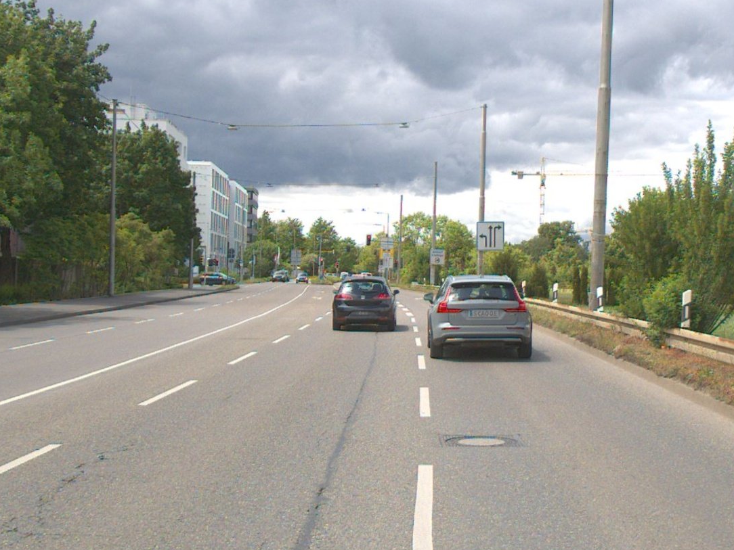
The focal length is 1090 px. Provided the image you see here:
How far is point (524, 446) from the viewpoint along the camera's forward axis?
9.77m

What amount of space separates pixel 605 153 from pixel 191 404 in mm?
15567

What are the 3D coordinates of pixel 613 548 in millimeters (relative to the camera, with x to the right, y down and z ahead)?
(1410, 1491, 6204)

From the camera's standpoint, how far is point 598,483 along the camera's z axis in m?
8.00

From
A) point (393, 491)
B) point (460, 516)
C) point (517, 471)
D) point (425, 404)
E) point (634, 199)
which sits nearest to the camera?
point (460, 516)

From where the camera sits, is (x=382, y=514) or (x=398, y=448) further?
(x=398, y=448)

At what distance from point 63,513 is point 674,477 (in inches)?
173

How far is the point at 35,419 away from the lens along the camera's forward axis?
37.3 feet

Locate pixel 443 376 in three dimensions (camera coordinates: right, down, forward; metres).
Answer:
(1.14, 1.44, 16.17)

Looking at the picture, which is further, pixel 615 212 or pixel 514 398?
pixel 615 212

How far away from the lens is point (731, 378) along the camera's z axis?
12.7 m

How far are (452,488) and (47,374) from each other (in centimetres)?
1040

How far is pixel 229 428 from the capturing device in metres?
10.7

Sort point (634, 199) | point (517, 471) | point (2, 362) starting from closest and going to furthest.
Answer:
point (517, 471)
point (2, 362)
point (634, 199)

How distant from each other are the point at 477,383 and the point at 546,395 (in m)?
1.68

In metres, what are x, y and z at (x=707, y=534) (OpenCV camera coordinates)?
(2.06, 1.49, 6.52)

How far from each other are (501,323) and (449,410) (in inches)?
259

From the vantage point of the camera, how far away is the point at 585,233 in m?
26.0

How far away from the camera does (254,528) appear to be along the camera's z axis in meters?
6.71

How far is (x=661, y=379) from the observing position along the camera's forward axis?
15.1 meters

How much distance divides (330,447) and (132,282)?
62500 mm

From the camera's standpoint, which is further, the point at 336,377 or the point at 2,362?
the point at 2,362

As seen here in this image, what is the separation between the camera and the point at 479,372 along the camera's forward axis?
1694 cm
